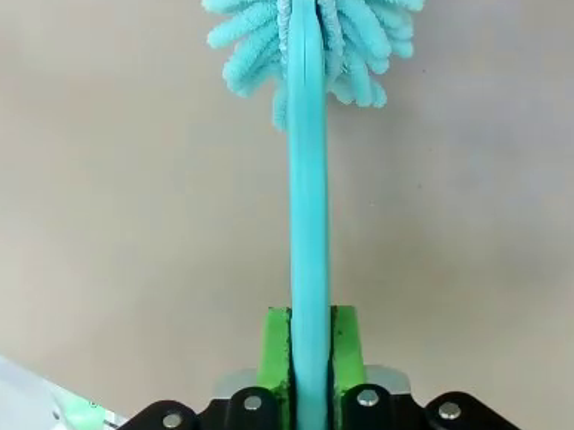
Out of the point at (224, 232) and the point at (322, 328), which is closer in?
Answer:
point at (322, 328)
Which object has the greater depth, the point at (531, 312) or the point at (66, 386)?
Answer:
point at (66, 386)
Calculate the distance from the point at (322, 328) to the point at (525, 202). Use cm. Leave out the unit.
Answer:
17.6
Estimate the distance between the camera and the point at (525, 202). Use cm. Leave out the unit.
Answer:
25.5
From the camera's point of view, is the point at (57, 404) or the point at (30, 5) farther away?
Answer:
point at (57, 404)
